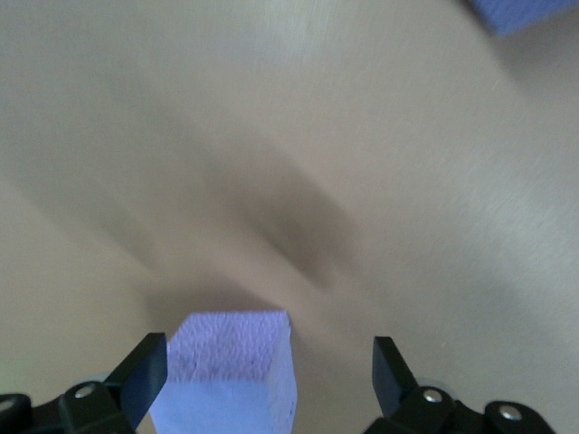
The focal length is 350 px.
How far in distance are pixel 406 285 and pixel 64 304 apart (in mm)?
211

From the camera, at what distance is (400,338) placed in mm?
199

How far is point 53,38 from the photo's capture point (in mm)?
176

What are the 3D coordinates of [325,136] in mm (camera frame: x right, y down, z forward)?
(16, -41, 173)

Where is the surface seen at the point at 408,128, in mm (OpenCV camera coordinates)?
(55, -44, 167)

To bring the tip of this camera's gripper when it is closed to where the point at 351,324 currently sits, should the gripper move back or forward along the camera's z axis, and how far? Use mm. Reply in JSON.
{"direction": "forward", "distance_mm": 36}

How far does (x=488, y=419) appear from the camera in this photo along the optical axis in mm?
96

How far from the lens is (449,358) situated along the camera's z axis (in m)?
0.20

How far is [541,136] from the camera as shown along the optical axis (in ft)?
0.53

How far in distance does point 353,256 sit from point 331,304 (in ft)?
0.10

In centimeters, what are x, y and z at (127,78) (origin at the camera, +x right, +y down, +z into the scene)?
(-8.4, -7.3, 17.7)

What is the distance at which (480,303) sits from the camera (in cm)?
18.7

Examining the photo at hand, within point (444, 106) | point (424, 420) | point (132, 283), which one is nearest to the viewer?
point (424, 420)

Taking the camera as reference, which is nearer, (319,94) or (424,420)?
(424,420)

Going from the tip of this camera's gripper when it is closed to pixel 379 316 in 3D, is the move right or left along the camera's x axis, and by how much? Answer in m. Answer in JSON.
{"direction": "right", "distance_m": 0.059}

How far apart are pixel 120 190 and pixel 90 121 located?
1.53 inches

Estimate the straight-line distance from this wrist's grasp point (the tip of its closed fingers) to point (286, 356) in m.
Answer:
0.03

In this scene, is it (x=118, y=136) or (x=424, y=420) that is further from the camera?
(x=118, y=136)

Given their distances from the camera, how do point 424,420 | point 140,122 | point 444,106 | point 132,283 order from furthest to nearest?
point 132,283
point 140,122
point 444,106
point 424,420

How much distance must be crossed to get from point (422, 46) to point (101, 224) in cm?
19.3

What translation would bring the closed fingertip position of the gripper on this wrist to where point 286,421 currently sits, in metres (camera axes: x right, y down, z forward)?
(0.007, 0.043, 0.018)

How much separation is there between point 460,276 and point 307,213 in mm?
87

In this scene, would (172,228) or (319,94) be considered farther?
(172,228)

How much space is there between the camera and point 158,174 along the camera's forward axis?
0.19 metres

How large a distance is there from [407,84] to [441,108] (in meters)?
0.02

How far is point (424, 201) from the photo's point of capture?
0.575 ft

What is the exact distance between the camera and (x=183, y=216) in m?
0.19
